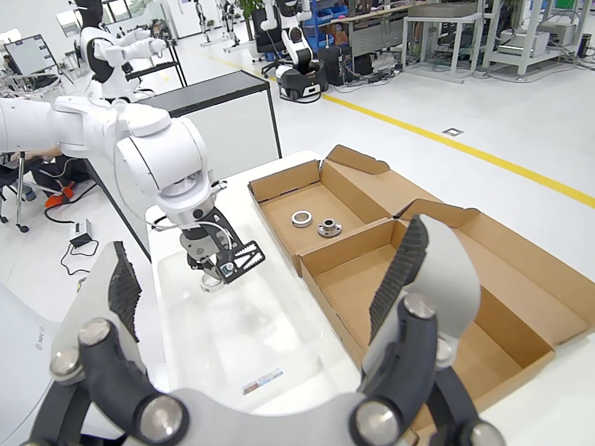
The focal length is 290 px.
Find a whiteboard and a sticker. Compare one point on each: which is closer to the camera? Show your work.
Whiteboard: pixel (32, 55), depth ≈ 405.7 cm
Sticker: pixel (272, 375), depth ≈ 44.4 cm
Comparison: 44.4 < 405.7
Closer to the camera: sticker
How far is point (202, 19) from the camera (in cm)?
520.1
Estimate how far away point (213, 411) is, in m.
0.060
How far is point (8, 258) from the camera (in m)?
2.103
